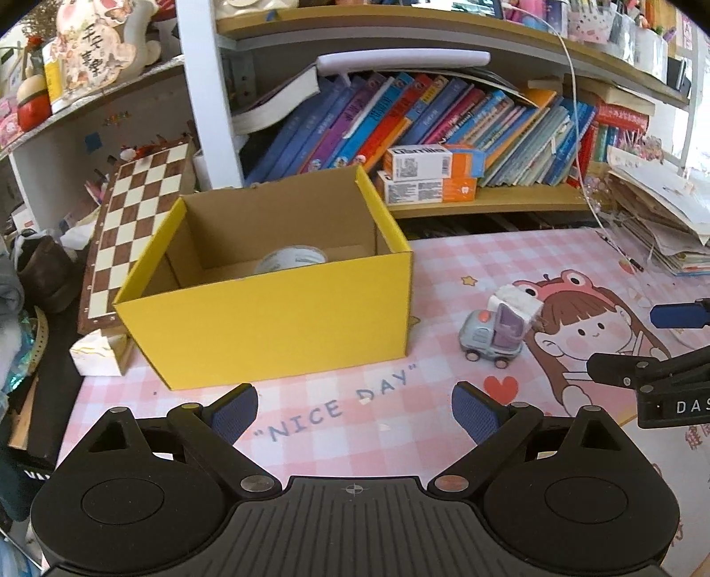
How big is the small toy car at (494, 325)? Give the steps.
Actual span ≈ 5.2 cm
Edge pixels: (485, 358), (500, 304)
Span in pixels = sqrt((500 - 485)^2 + (358 - 304)^2) = 56 px
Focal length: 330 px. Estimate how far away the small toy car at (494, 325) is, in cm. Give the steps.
Depth = focal length * actual span / span in pixels = 330 * 5.2 / 56 = 30.6 cm
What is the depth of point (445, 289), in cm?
38.4
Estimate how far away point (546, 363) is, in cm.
29.0
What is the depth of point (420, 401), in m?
0.27
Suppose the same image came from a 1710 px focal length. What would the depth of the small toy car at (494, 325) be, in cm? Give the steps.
Depth = focal length * actual span / span in pixels = 1710 * 5.2 / 56 = 158.8 cm
